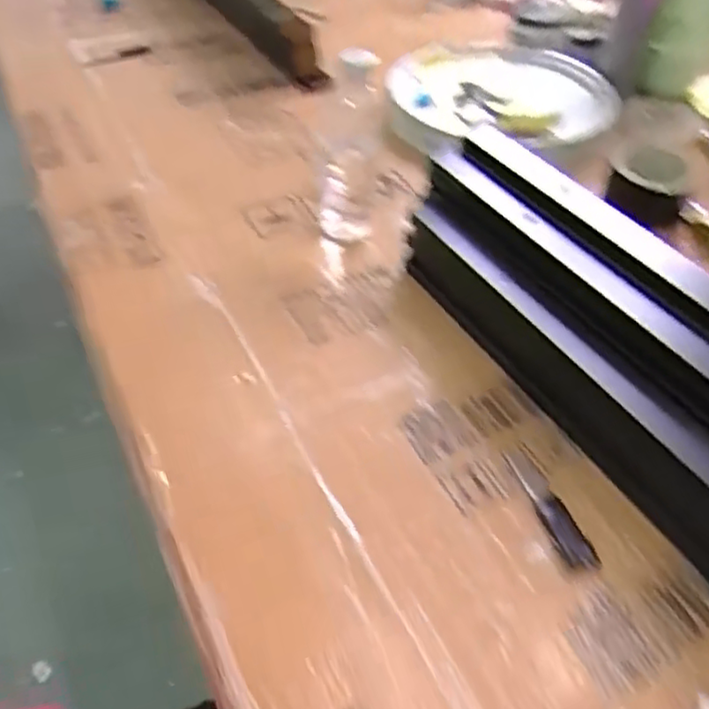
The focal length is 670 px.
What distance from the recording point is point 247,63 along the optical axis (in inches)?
41.20

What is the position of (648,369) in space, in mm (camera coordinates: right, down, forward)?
(241, 13, 550)

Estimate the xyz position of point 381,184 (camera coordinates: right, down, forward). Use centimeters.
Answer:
(3.0, -19.2, 75.8)

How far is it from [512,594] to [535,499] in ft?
0.247

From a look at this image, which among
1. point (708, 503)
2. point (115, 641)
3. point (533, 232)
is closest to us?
point (708, 503)

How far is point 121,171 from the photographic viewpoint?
767 millimetres

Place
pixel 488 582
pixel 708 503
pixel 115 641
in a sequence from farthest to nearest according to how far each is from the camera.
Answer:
pixel 115 641 → pixel 708 503 → pixel 488 582

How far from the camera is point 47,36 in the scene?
40.73 inches

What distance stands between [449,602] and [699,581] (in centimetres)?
17.7

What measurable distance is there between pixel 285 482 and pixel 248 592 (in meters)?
0.087

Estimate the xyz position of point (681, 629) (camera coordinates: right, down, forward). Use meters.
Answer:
(0.211, 0.177, 0.433)

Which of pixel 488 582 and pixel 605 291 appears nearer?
pixel 488 582

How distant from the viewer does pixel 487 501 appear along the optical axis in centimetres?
49.7

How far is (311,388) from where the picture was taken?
571mm

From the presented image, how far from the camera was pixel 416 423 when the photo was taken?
21.35 inches

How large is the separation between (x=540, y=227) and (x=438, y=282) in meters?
0.122

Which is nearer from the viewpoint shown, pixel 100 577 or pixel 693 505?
pixel 693 505

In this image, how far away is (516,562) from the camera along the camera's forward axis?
465mm

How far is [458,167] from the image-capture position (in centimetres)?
64.5

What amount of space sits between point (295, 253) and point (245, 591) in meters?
0.348

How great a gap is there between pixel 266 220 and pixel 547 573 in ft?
1.514

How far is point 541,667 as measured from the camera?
16.51 inches

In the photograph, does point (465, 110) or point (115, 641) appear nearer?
point (465, 110)
